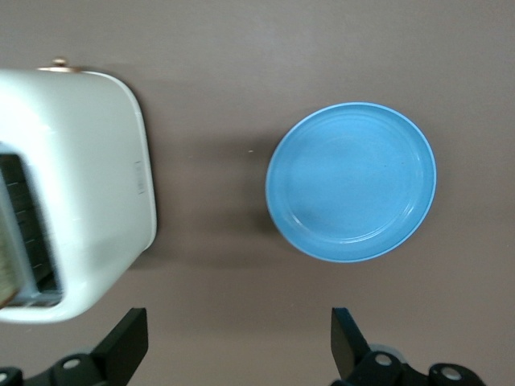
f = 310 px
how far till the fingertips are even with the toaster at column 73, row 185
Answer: 93 millimetres
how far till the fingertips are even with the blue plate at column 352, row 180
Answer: 230 millimetres
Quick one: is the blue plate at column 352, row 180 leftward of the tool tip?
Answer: No
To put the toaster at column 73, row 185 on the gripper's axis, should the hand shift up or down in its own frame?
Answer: Up
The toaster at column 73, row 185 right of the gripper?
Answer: No
